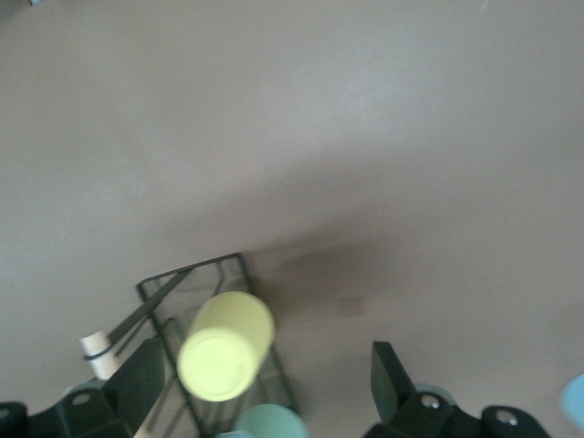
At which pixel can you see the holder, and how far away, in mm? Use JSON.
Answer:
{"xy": [197, 273], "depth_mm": 408}

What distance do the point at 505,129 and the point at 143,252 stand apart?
1.346ft

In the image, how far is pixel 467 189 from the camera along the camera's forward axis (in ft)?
1.193

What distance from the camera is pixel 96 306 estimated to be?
430 millimetres

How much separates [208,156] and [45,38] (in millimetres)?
210

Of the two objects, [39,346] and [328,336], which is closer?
[328,336]

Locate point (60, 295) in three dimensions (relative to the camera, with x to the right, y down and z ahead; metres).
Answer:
(-0.288, 0.092, 0.431)

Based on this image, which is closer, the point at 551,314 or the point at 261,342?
the point at 261,342

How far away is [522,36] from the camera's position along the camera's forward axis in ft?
1.081

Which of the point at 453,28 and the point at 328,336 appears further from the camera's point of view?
the point at 328,336

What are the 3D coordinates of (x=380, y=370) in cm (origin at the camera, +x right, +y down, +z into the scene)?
(3.2, 5.5, 13.0)

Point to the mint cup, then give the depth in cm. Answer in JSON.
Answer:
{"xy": [272, 422], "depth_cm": 37.0}

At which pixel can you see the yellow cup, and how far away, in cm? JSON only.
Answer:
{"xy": [224, 345], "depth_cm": 23.3}

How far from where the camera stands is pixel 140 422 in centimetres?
12.7

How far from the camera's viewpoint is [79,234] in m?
0.412

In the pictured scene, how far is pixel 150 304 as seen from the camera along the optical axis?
1.046 feet

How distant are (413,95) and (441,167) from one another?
0.078 meters

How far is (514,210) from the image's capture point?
1.193ft

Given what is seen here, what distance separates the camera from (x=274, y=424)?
367 mm

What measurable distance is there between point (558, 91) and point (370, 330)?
0.310 meters
